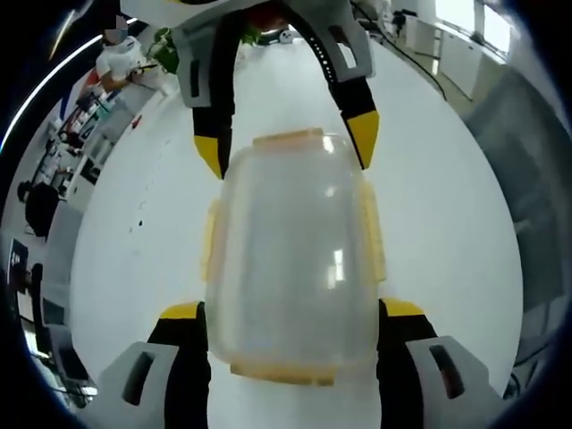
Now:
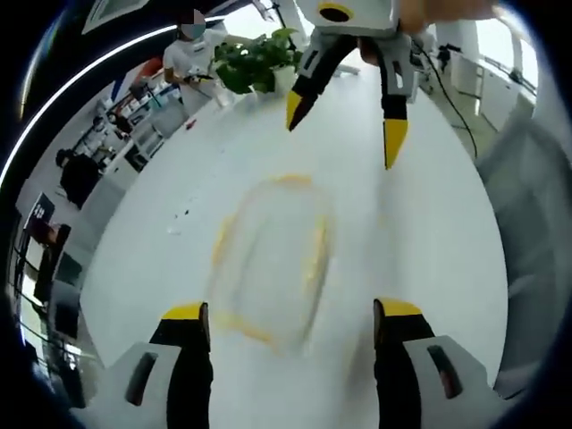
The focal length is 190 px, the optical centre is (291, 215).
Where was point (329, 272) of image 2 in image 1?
hidden
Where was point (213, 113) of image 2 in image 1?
[157, 104]
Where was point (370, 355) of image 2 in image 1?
hidden
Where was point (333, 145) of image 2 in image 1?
[299, 108]
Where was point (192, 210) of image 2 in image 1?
[145, 219]
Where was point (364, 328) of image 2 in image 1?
hidden
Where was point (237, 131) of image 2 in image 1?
[183, 116]
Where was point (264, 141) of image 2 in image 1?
hidden
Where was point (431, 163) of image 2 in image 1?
[417, 118]
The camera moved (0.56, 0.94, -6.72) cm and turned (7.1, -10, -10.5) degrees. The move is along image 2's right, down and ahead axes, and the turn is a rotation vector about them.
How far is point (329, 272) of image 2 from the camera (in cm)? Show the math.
Same point in image 1: hidden, so can't triangulate
Depth: about 22.1 cm
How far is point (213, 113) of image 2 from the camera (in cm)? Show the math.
Same point in image 1: (157, 104)
Lens distortion: too large to triangulate
Depth: about 77.7 cm
